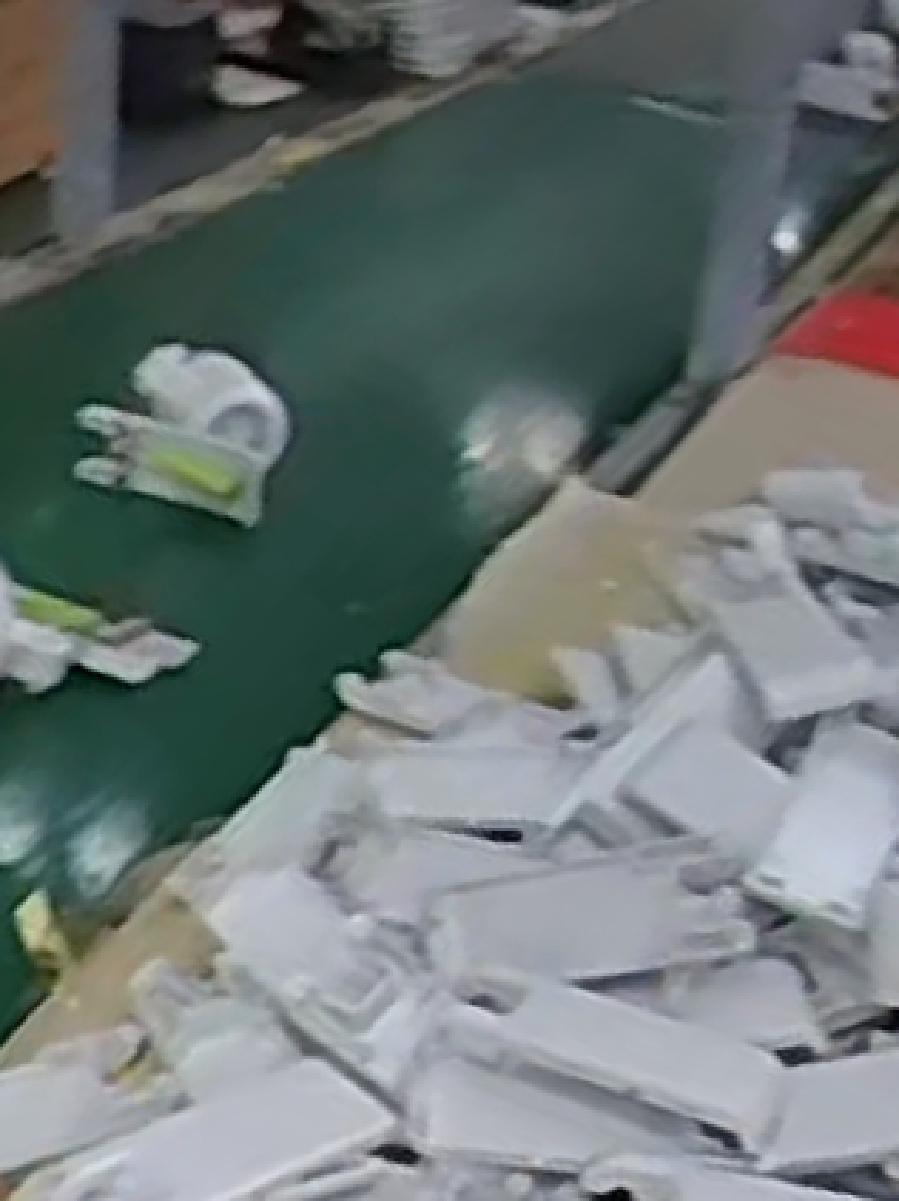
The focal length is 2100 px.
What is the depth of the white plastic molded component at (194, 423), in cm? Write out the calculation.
Edges: (79, 408), (275, 462)
Real size ≈ 10.4 cm
Apparent size = √((275 - 79)² + (462 - 408)²) = 203 px
Depth = focal length × real size / apparent size = 2100 × 10.4 / 203 = 107.6 cm
